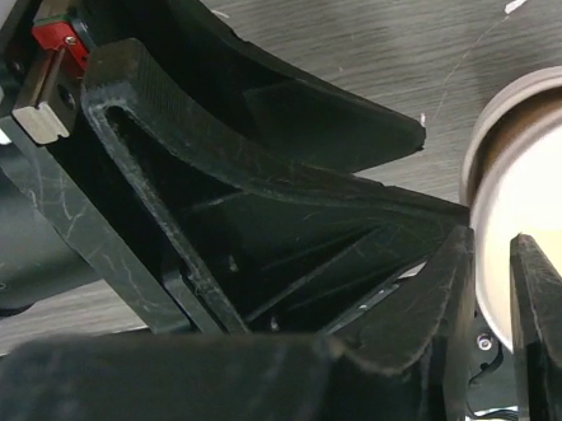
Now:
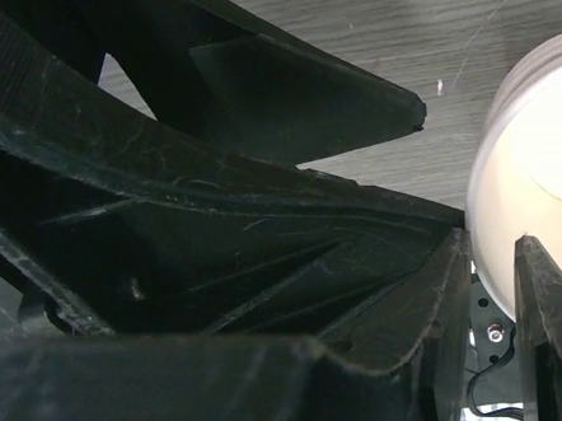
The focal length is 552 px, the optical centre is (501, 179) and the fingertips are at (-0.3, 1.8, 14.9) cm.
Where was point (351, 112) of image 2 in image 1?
[365, 138]
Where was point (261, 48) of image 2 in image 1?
[297, 90]
